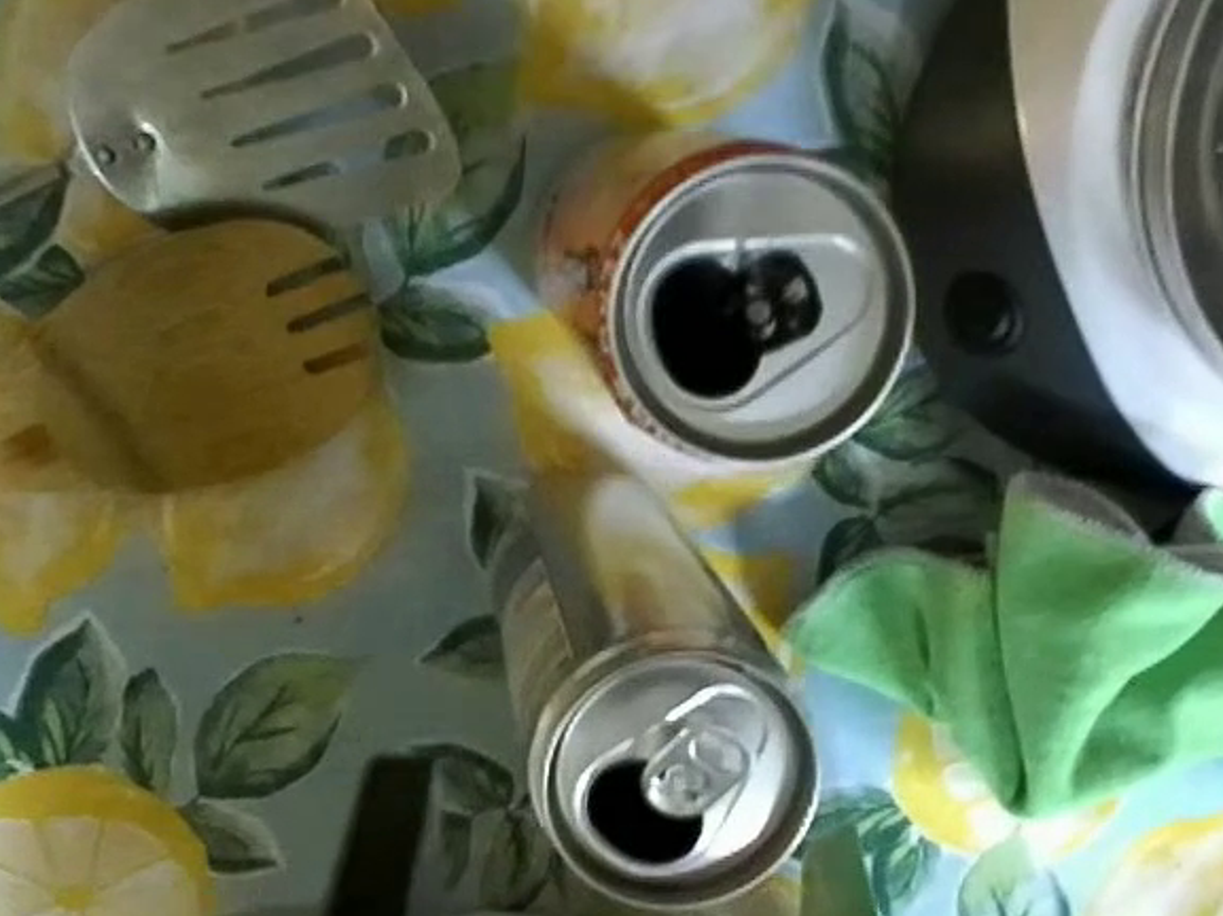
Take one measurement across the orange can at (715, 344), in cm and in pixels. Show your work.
True span ≈ 5.4 cm
Endpoints: (698, 457), (748, 140)
Apparent span = √((748 − 698)² + (457 − 140)²) = 321 px
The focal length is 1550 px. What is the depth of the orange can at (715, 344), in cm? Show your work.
Depth = focal length × true span ÷ apparent span = 1550 × 5.4 ÷ 321 = 26.1 cm
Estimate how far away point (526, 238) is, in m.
0.41
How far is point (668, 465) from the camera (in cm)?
42.6
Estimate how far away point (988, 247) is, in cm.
38.5
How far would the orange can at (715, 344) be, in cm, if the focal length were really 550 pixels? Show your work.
Depth = focal length × true span ÷ apparent span = 550 × 5.4 ÷ 321 = 9.3 cm
